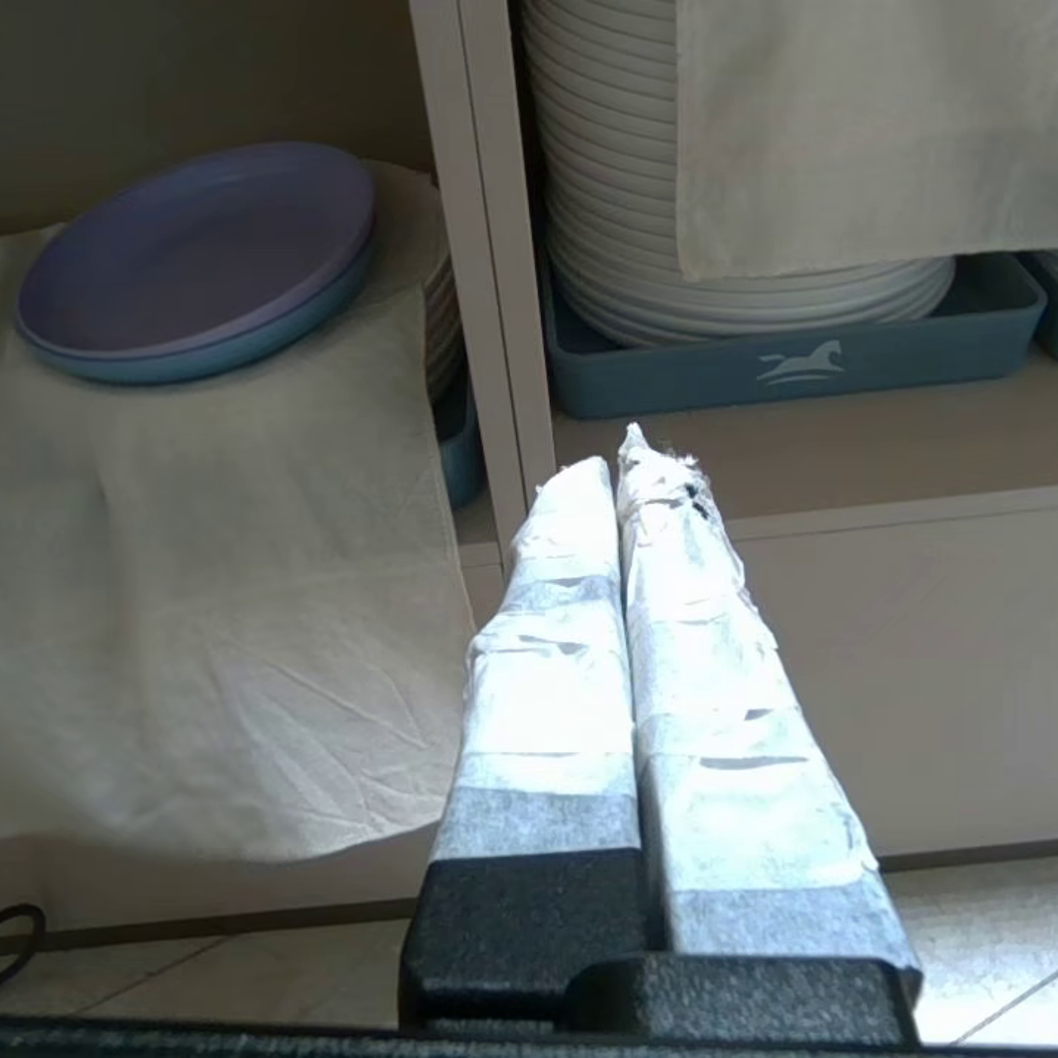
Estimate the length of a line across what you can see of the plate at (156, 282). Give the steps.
Real size ≈ 18.4 cm
Endpoints: (21, 331), (374, 205)
Apparent size = √((374 - 21)² + (331 - 205)²) = 375 px
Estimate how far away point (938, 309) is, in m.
0.49
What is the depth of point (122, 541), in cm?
44.8
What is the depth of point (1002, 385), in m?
0.49
